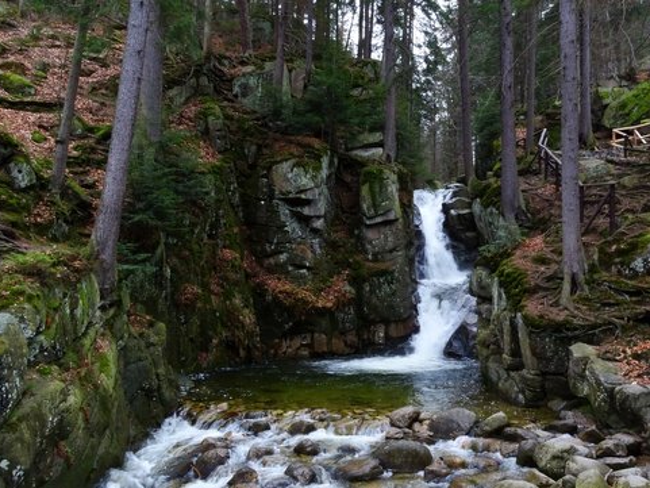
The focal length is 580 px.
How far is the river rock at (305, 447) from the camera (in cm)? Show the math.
Edges: (293, 446), (320, 450)
True size: about 37.3 cm
Size in the image = sqrt((320 - 293)^2 + (450 - 446)^2) = 27 px
Depth = focal length * true size / size in the image = 580 * 37.3 / 27 = 801.3 cm
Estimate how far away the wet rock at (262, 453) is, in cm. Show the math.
Edges: (247, 453), (274, 451)
True size: about 36.9 cm
Size in the image = sqrt((274 - 247)^2 + (453 - 451)^2) = 27 px
Depth = focal length * true size / size in the image = 580 * 36.9 / 27 = 792.7 cm
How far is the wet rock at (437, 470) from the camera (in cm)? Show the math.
Edges: (425, 480), (445, 464)
True size: about 31.7 cm
Size in the image = sqrt((445 - 425)^2 + (480 - 464)^2) = 26 px
Depth = focal length * true size / size in the image = 580 * 31.7 / 26 = 707.2 cm
